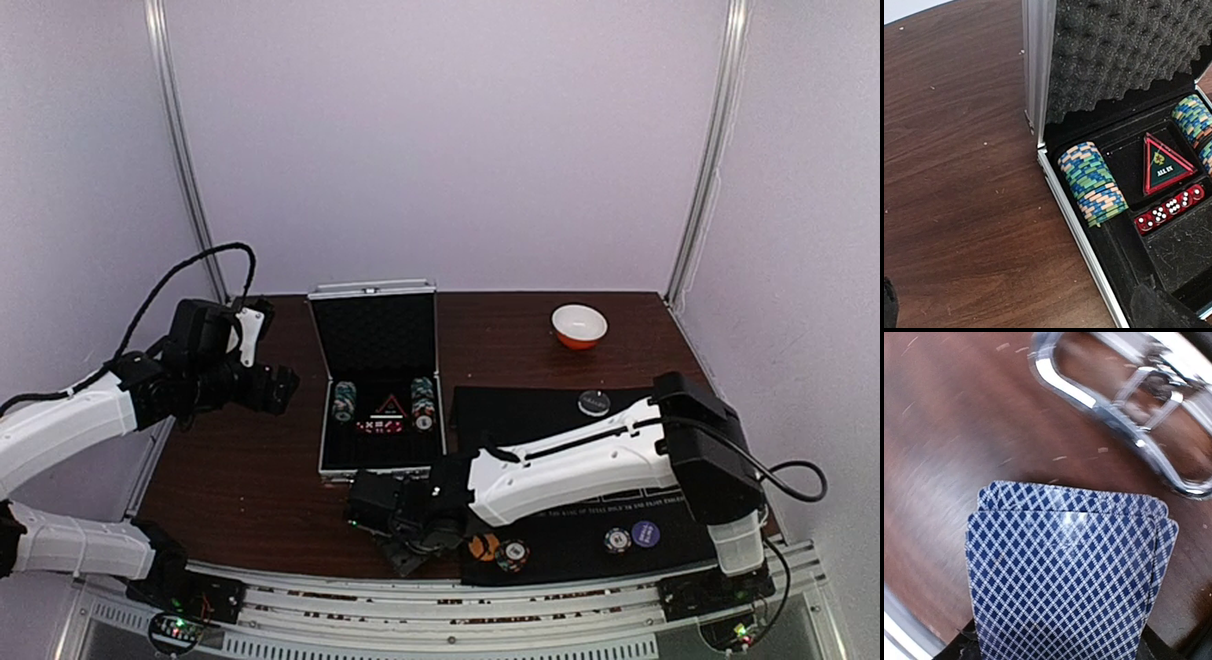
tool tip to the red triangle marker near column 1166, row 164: 23.7 cm
